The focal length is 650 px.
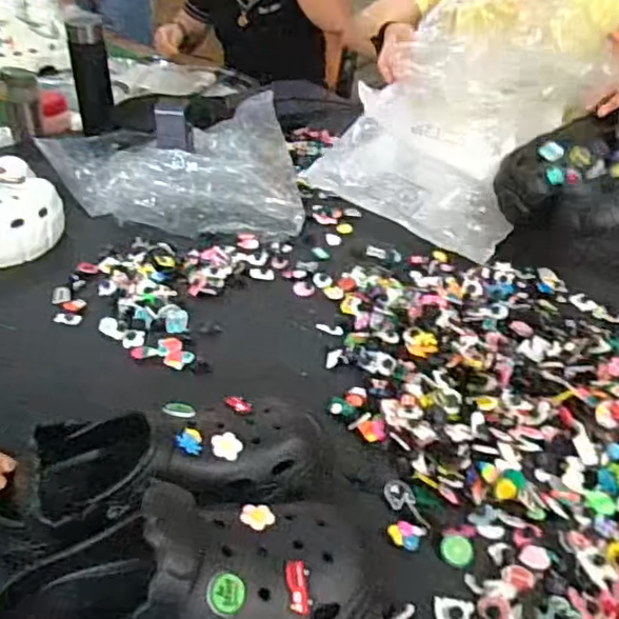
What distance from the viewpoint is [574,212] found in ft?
2.763

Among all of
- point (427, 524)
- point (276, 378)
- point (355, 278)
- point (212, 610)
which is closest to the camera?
point (212, 610)

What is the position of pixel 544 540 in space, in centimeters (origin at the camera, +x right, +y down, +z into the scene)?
(19.8, 19.4, 54.2)

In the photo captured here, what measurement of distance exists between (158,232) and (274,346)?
0.292 meters

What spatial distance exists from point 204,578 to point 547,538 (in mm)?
300

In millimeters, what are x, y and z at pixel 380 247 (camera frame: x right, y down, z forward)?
(101, -87, 915)

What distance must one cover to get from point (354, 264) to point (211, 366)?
0.272 m

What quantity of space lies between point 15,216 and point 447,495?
65.2 cm

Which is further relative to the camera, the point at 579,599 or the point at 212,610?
the point at 579,599

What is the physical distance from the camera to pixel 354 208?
3.285 feet

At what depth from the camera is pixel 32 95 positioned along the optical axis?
121.3 centimetres

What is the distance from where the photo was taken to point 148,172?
0.972 metres

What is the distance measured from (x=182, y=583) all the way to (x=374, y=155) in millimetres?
728

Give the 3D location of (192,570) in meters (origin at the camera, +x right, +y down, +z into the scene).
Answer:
(-0.075, 0.166, 0.411)

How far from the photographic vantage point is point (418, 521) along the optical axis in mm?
564

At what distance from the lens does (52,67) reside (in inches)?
70.03

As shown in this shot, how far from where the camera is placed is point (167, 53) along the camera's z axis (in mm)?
1719

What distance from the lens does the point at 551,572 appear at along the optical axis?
51.5 centimetres

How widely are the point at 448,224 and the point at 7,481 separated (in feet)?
2.125

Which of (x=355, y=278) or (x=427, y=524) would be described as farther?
(x=355, y=278)

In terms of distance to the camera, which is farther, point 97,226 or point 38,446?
point 97,226

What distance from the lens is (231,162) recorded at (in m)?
0.977

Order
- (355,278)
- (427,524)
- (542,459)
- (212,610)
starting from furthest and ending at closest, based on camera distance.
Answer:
(355,278), (542,459), (427,524), (212,610)
